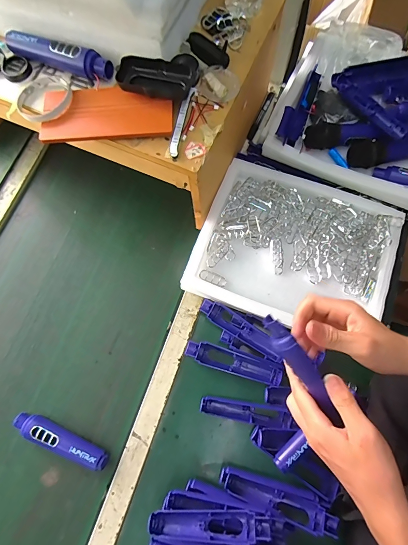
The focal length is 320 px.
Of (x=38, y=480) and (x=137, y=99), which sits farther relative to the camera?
(x=38, y=480)

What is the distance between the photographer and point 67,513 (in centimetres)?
52.1

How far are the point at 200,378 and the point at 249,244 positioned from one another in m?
0.27

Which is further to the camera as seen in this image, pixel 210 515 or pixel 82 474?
pixel 82 474

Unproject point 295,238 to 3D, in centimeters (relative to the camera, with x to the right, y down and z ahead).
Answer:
(17.7, -6.6, 61.4)

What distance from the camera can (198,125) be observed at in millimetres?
486

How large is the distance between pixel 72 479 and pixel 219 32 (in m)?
0.78

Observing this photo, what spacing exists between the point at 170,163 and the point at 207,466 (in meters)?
0.49

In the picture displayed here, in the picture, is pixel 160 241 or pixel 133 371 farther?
pixel 160 241

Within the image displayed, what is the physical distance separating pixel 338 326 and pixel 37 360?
530 mm

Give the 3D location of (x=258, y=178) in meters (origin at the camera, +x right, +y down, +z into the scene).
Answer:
(0.111, -0.191, 0.648)

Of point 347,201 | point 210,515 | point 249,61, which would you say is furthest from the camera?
point 347,201

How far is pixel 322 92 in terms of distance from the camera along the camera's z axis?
0.65 m

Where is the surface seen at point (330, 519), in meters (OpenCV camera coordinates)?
(0.191, 0.374, 0.472)

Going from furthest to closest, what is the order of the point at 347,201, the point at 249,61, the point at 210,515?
1. the point at 347,201
2. the point at 249,61
3. the point at 210,515

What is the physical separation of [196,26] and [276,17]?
0.14 m

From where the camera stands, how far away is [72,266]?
647 mm

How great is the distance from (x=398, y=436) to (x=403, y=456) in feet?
0.07

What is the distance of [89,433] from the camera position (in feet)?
1.82

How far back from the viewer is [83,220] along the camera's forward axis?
2.245ft

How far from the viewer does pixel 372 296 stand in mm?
562

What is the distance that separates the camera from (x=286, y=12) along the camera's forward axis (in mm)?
646

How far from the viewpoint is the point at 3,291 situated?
637mm
